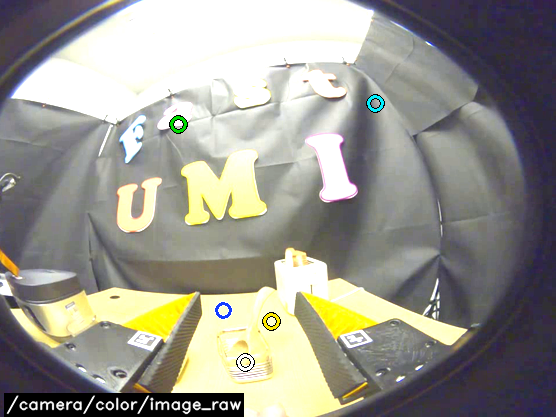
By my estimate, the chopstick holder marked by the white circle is 19 centimetres from the camera.
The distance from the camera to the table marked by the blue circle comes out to 52 centimetres.
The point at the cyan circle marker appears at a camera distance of 70 centimetres.
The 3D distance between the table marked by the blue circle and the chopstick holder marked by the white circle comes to 38 centimetres.
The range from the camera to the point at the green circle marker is 87 centimetres.
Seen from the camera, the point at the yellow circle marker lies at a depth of 43 centimetres.
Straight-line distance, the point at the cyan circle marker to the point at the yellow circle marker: 109 centimetres.
